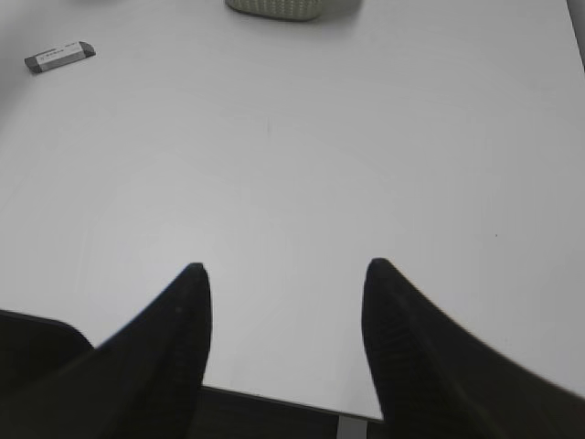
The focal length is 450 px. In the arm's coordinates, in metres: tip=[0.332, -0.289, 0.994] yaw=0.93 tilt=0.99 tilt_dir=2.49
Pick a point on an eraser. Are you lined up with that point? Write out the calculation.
Eraser: pixel (53, 58)
Spot straight below the gripper: (282, 409)
Offset right in the image: about -0.221 m
Offset up in the image: about 0.316 m
Image right, in the arm's axes = (cos(yaw), sin(yaw)) = (cos(0.93), sin(0.93)) = (0.598, 0.802)
Image up, in the arm's axes = (-sin(yaw), cos(yaw)) = (-0.802, 0.598)
Move = offset right * image right + offset up * image up = -0.221 * (0.598, 0.802) + 0.316 * (-0.802, 0.598) = (-0.386, 0.012) m
Goal = tip + move = (0.332, -0.289) + (-0.386, 0.012) = (-0.054, -0.277) m
Distance to move = sqrt((-0.386)^2 + 0.012^2) = 0.386 m
Lined up (within 0.02 m)? 0.386 >= 0.02, so no
